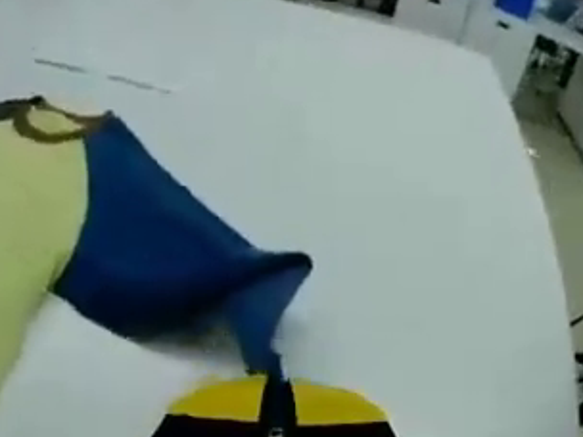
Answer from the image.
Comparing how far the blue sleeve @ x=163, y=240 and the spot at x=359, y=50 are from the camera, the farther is the spot at x=359, y=50.
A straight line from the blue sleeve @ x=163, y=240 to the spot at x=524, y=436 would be 29 centimeters long.
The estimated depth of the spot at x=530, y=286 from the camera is 31 centimeters.
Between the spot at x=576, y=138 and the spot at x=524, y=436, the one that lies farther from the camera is the spot at x=576, y=138.
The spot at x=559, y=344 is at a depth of 27 centimeters.
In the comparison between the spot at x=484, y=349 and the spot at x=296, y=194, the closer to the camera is the spot at x=484, y=349.
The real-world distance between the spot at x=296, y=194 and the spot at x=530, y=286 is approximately 23 centimeters.
